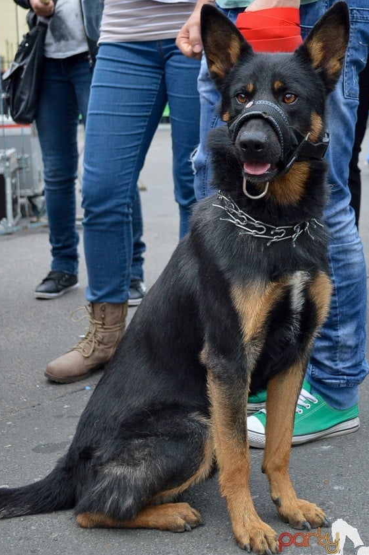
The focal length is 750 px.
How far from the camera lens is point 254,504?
2690 millimetres

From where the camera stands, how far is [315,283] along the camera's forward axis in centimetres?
245

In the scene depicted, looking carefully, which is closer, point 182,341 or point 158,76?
point 182,341

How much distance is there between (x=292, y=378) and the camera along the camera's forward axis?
2.57 meters

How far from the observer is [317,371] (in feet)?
10.4

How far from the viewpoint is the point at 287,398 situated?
102 inches

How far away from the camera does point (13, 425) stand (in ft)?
11.4

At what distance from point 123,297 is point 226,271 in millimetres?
1555

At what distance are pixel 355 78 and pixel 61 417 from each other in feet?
6.55

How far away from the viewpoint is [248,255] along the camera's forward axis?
7.84 ft

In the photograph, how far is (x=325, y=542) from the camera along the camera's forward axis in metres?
2.44

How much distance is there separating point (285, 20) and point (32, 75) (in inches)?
103

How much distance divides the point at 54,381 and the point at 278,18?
2.21 m

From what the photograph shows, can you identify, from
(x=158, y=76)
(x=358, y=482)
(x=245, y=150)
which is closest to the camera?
(x=245, y=150)

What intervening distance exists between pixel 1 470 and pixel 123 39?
204 centimetres

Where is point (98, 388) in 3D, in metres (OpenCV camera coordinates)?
(-0.31, 0.40, 2.68)

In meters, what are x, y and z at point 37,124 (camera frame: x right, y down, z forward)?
(-1.00, -1.04, 5.08)

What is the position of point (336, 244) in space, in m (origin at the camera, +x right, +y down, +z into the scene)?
(0.61, -0.13, 2.98)

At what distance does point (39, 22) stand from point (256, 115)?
317 centimetres

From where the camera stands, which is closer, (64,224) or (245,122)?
(245,122)

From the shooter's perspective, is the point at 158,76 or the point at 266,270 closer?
the point at 266,270

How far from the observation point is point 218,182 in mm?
2540

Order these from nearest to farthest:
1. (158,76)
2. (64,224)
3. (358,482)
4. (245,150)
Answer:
(245,150) → (358,482) → (158,76) → (64,224)
